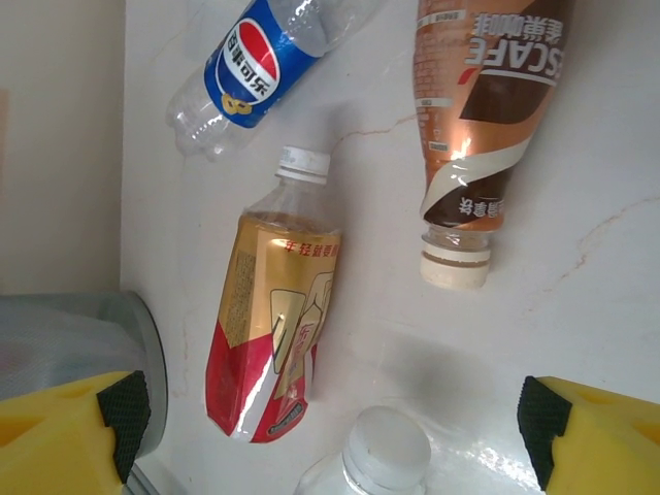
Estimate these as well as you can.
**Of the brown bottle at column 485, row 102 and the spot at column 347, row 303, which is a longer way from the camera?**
The spot at column 347, row 303.

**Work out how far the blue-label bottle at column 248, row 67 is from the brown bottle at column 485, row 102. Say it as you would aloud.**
One hundred sixty millimetres.

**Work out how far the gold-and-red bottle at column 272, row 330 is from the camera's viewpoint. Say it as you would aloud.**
Two hundred thirty-three millimetres.

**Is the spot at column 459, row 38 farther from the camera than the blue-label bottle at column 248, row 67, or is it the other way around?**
The blue-label bottle at column 248, row 67.

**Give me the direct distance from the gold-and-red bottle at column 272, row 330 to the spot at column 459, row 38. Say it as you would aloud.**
One hundred seventy millimetres.

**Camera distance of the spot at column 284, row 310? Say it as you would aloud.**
Two hundred thirty-one millimetres.

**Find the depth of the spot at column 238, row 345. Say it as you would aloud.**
Two hundred forty-two millimetres.

